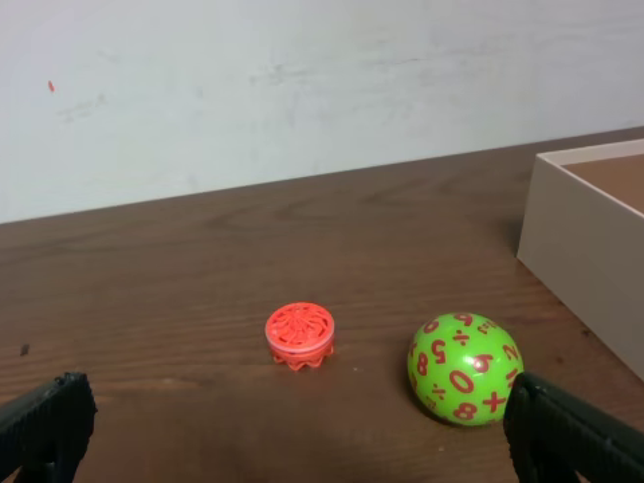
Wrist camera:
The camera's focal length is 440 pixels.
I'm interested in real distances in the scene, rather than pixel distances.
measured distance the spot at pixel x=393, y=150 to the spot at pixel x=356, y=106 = 3.4 inches
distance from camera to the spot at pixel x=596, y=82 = 24.5 inches
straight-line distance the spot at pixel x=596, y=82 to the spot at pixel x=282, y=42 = 17.2 inches
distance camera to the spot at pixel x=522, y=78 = 23.6 inches
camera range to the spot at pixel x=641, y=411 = 10.9 inches
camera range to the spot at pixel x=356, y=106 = 22.7 inches
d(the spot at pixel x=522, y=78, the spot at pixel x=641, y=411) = 18.2 inches
